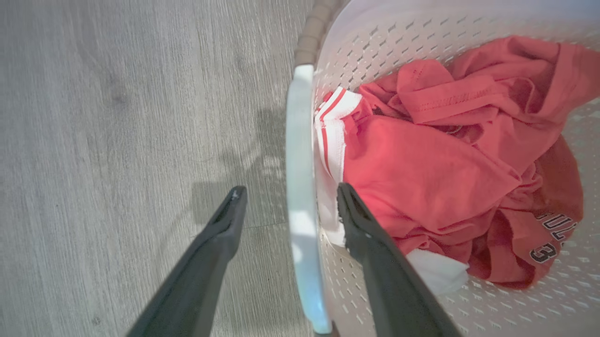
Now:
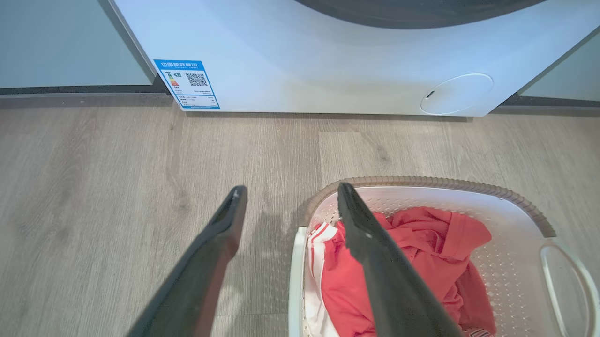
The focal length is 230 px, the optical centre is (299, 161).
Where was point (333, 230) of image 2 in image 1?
[354, 99]
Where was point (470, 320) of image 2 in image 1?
[545, 205]
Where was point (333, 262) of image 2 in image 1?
[359, 147]
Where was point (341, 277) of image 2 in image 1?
[372, 168]
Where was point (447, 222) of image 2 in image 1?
[551, 60]
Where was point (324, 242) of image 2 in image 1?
[342, 119]
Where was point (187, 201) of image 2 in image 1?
[122, 90]
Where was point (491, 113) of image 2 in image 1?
out of view
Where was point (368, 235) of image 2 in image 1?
on the gripper
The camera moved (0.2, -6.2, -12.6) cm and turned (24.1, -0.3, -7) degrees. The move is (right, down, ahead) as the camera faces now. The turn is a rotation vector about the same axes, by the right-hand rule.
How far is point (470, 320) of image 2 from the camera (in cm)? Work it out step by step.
Same point in image 1: (545, 205)
Lens distortion: too large to triangulate
Estimated depth ≈ 29.8 cm
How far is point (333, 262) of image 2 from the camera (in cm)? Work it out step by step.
Same point in image 1: (359, 147)
Lens distortion: small
With the camera's turn undone = (359, 147) rotated by (-24.1, 0.3, 7) degrees = (360, 256)
Disparity in x = 360 - 333 = 27 px
Pixels from centre = 360 - 299 = 61 px
Depth = (focal length * move right - pixels from centre * move ahead) / disparity = (230 * 0.2 - 61 * (-12.6)) / 27 = (46 - (-768.6)) / 27 = 814.6 / 27 = 30.2 cm
